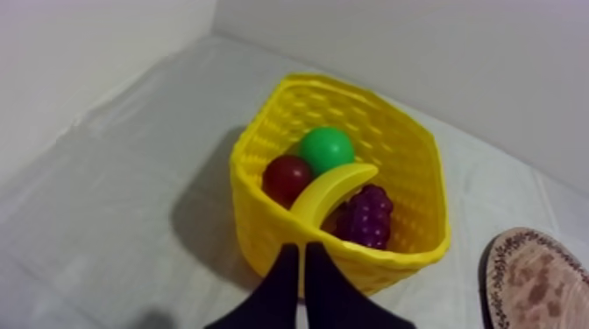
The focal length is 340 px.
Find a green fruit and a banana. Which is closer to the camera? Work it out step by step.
Green fruit: at (327, 148), depth ≈ 36.1 cm
Banana: at (332, 189), depth ≈ 30.8 cm
Comparison: 30.8 < 36.1
Closer: banana
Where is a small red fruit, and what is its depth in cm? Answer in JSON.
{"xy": [288, 178], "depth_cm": 34.5}
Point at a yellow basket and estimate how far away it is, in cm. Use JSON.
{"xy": [403, 157], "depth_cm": 37.5}
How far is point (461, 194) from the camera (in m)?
0.448
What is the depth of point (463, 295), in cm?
31.7
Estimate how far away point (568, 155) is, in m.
0.547
